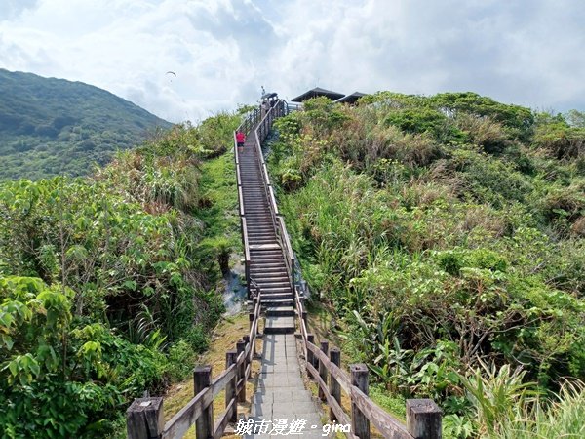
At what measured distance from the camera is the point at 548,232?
14047 mm

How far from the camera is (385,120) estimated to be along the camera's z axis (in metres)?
20.4

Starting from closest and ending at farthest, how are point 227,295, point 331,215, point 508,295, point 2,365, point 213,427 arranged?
point 213,427 → point 2,365 → point 508,295 → point 227,295 → point 331,215

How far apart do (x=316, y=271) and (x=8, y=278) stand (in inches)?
314

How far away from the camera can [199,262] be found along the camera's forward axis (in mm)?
10883

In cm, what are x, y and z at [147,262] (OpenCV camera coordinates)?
(-310, 93, 802)

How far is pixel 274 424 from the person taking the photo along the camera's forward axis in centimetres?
407

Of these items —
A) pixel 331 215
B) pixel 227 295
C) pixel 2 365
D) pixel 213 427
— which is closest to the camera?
pixel 213 427

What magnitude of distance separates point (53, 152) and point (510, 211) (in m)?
56.6

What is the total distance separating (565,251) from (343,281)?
20.5ft

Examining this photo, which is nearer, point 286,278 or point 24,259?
point 24,259

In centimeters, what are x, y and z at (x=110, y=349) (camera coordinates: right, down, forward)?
(-275, 197, 567)

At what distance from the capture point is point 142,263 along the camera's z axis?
20.2ft

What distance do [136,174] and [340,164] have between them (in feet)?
26.3

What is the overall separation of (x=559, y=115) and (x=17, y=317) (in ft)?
115

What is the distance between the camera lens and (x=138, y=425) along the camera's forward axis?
1.87m

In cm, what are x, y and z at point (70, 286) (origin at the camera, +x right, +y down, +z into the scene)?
(-357, 108, 604)

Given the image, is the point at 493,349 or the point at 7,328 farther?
the point at 493,349

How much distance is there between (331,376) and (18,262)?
5.47 m

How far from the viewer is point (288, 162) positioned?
17.4 meters

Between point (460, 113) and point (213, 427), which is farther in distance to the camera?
point (460, 113)

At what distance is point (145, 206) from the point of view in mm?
10812

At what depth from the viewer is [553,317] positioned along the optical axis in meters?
6.13
